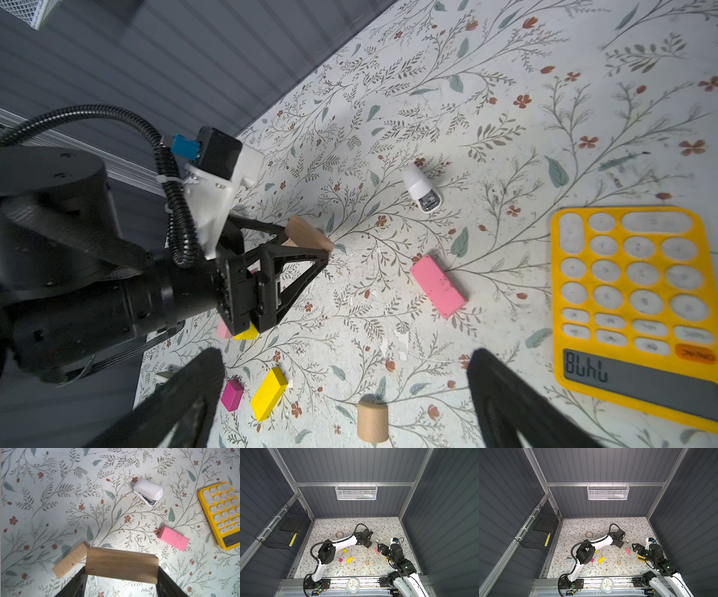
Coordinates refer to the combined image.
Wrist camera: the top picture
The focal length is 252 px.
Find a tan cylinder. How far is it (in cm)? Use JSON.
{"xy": [373, 422], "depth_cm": 26.5}
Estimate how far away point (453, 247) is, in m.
0.28
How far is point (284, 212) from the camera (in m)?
0.48
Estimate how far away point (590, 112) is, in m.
0.25
